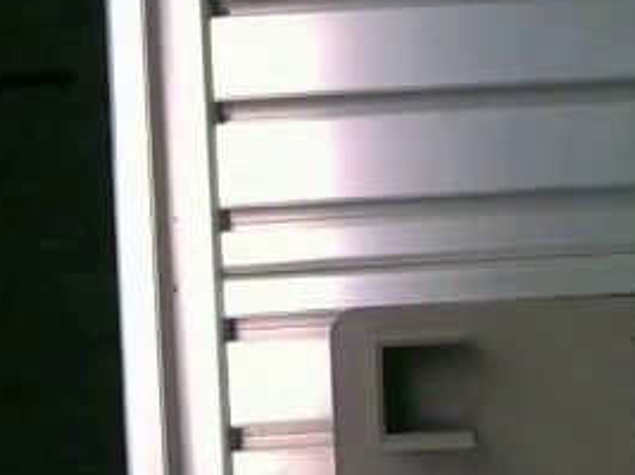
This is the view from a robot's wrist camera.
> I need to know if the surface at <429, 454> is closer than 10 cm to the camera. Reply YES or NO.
NO
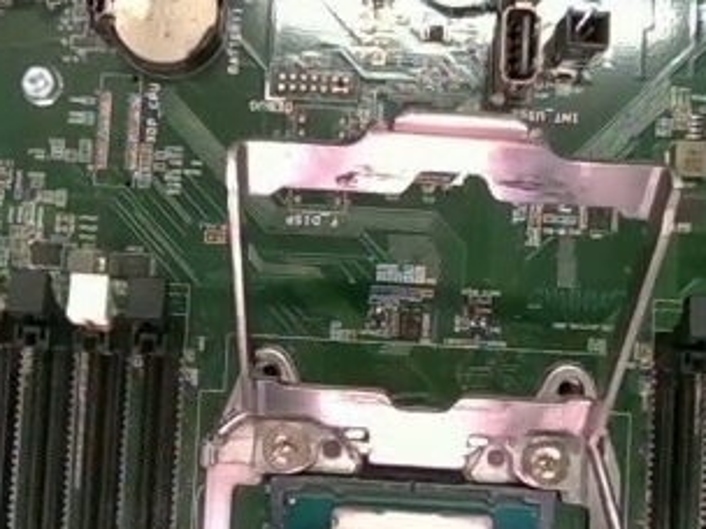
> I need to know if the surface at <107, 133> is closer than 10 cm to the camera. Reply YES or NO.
NO
